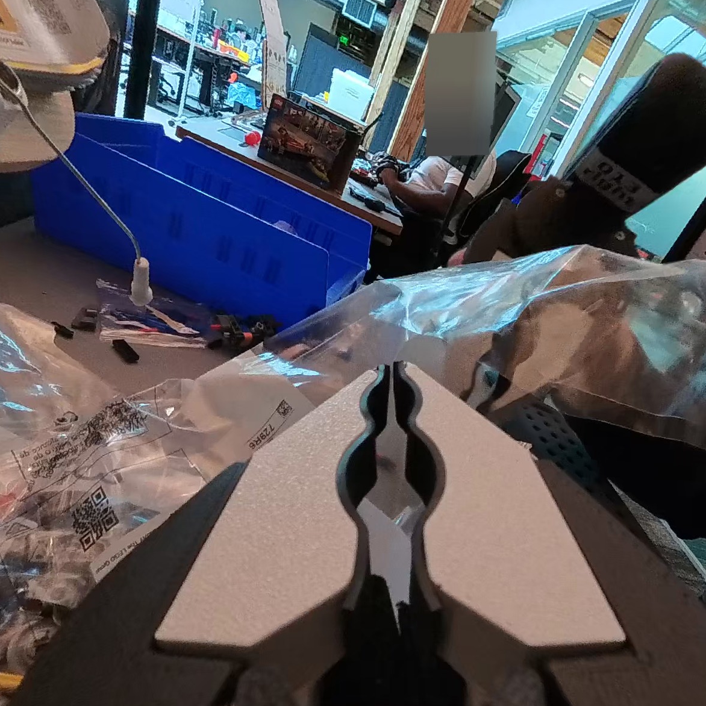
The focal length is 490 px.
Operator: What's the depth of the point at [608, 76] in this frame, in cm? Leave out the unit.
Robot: 378.7
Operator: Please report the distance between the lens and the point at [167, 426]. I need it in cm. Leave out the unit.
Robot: 22.0
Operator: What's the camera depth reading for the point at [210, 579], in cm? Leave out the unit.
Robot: 7.0
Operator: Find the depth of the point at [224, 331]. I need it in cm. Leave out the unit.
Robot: 43.1
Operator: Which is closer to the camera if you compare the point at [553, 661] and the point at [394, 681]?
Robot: point at [553, 661]
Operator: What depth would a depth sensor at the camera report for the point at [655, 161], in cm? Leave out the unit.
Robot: 21.7
